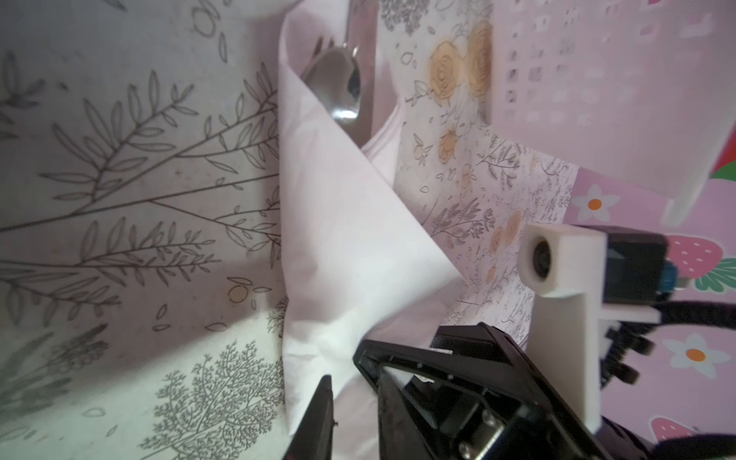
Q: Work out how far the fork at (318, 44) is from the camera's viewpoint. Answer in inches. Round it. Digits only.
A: 4
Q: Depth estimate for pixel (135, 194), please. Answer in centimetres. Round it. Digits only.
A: 7
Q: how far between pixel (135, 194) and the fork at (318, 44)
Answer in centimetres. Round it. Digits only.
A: 8
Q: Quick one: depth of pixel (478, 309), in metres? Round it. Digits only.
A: 0.29
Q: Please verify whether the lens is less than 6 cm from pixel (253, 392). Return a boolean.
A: False
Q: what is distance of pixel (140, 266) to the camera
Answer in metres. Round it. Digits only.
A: 0.08
